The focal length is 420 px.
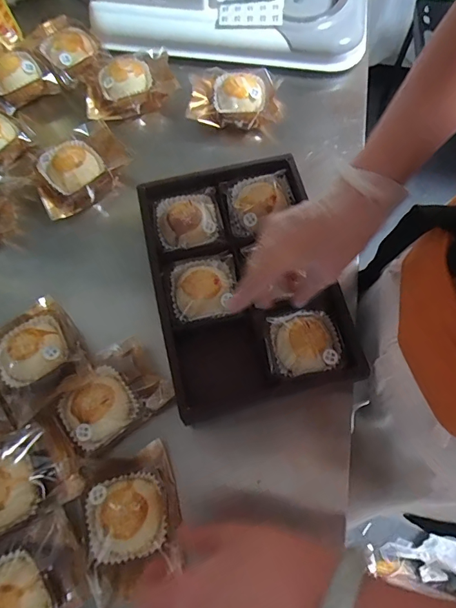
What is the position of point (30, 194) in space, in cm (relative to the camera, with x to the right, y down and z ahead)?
(-24.4, -13.7, 53.2)

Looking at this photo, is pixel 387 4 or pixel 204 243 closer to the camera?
pixel 204 243

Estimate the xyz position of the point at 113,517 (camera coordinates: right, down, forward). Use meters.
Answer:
(-0.096, 0.179, 0.367)

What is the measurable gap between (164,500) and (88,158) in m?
0.385

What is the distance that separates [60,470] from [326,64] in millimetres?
598

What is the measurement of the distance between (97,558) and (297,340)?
0.839ft

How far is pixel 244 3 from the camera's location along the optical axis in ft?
1.852

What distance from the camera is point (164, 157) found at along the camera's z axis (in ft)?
1.880

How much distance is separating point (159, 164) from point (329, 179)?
23.1 cm

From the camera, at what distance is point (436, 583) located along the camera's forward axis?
1.069 metres

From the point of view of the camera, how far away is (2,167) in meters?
0.550

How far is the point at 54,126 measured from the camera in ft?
2.055

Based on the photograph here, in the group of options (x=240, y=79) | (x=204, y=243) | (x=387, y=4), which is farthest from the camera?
(x=387, y=4)

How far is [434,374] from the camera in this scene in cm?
30.8

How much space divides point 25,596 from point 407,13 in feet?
5.967

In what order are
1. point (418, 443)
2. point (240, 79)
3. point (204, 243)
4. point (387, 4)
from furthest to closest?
point (387, 4)
point (240, 79)
point (204, 243)
point (418, 443)

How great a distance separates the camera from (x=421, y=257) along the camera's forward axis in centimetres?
33.6

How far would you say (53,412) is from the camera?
408 mm

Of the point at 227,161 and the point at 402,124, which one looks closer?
the point at 402,124

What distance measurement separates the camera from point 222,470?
684mm

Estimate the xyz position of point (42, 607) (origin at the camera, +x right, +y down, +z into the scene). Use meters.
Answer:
(-0.151, 0.246, 0.360)

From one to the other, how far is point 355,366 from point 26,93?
560 mm

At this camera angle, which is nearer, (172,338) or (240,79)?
(172,338)
